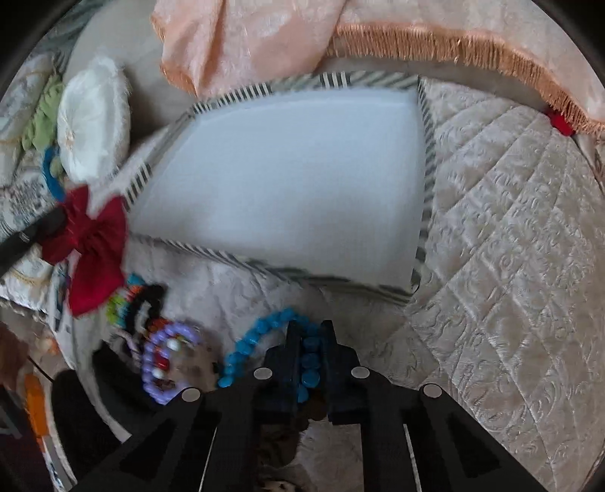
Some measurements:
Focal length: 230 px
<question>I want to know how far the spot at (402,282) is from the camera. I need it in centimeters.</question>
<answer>The depth is 13.3 centimeters.</answer>
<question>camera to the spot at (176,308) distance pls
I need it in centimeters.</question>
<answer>The spot at (176,308) sits about 17.8 centimeters away.</answer>
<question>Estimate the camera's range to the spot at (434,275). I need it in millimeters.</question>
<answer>It's about 130 millimeters away.</answer>
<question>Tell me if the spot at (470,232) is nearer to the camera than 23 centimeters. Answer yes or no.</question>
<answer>Yes.</answer>
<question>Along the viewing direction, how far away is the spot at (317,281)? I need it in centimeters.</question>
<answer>I'd say 12.3 centimeters.</answer>
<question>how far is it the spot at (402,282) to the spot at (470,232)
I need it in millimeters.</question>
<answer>I get 65 millimeters.</answer>
